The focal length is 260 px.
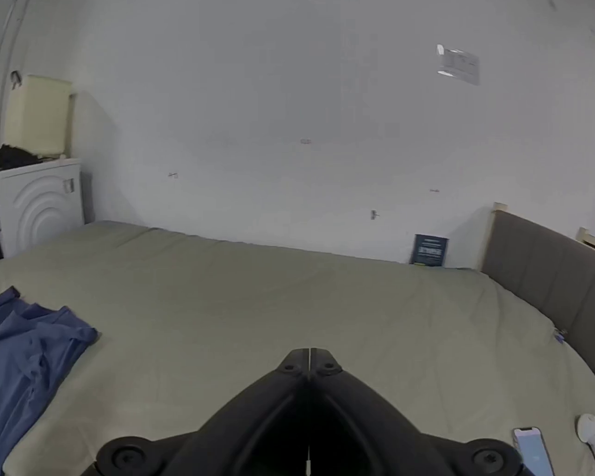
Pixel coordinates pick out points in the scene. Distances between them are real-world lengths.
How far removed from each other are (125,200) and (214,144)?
637mm

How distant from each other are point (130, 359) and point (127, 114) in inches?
51.37

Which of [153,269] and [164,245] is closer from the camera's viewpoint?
[153,269]

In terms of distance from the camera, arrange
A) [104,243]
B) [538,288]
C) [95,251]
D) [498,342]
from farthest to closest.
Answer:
[104,243], [95,251], [538,288], [498,342]

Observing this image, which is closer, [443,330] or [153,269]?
[443,330]

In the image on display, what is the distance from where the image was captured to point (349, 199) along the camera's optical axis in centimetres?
115.7

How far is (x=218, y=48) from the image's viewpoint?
1007 millimetres

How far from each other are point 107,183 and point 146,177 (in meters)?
0.313

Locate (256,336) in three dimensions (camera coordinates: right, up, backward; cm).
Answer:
(-9.2, -21.6, -55.0)

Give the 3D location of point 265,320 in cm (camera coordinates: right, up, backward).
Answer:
(-7.8, -19.8, -60.6)

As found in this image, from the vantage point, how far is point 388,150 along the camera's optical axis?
3.529ft

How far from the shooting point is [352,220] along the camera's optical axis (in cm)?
118.1

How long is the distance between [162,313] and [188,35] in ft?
4.229

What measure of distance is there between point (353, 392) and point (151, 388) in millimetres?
450

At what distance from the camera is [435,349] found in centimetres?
53.2

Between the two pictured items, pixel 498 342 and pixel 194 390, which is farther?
pixel 498 342

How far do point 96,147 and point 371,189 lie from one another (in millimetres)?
1568

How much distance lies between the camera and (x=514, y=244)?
0.827 metres

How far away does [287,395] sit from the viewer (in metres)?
0.077

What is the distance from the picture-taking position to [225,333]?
541mm

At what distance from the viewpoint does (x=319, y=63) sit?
0.995 m

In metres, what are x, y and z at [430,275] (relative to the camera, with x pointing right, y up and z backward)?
(0.532, -0.152, -0.953)

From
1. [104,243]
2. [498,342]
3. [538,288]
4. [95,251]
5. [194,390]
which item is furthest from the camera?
[104,243]
